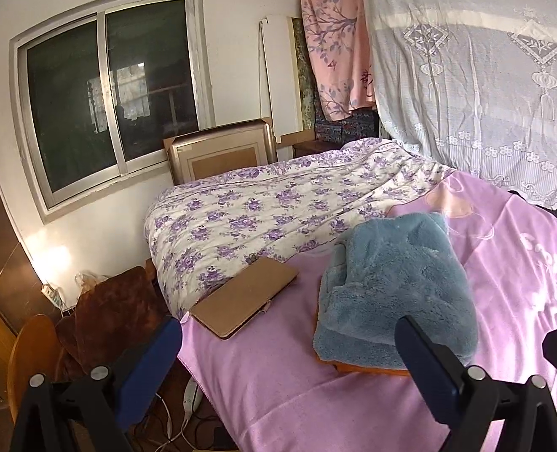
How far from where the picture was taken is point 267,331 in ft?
1.066

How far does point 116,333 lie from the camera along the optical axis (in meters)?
0.480

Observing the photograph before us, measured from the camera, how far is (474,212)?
0.541 metres

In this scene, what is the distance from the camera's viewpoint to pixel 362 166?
0.870 m

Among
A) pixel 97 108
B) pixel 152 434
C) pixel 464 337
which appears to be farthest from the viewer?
pixel 97 108

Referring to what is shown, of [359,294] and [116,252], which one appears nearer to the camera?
[359,294]

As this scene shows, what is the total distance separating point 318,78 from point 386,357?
5.319ft

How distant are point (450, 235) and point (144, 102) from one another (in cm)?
172.9

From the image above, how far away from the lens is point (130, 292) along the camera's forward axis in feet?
1.903

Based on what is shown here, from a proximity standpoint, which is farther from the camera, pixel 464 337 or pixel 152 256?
pixel 152 256

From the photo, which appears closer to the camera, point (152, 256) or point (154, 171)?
point (152, 256)

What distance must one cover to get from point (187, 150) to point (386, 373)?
61.60 inches

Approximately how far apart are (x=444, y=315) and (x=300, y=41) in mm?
1774

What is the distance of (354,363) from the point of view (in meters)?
0.223

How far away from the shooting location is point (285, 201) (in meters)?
0.679

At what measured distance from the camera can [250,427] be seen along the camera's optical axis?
22.5cm

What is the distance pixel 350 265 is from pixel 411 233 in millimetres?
113

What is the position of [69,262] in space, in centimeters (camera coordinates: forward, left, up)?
(140.8, 152.1, -22.4)

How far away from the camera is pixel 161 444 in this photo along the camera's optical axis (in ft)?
1.414

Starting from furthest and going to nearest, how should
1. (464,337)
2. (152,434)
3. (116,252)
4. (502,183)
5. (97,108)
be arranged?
1. (116,252)
2. (97,108)
3. (502,183)
4. (152,434)
5. (464,337)

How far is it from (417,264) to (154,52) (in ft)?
5.826

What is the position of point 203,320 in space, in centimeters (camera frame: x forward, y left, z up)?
(34.3, 10.9, -13.4)

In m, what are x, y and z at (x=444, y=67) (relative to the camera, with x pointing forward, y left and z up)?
(0.665, -0.586, 0.592)
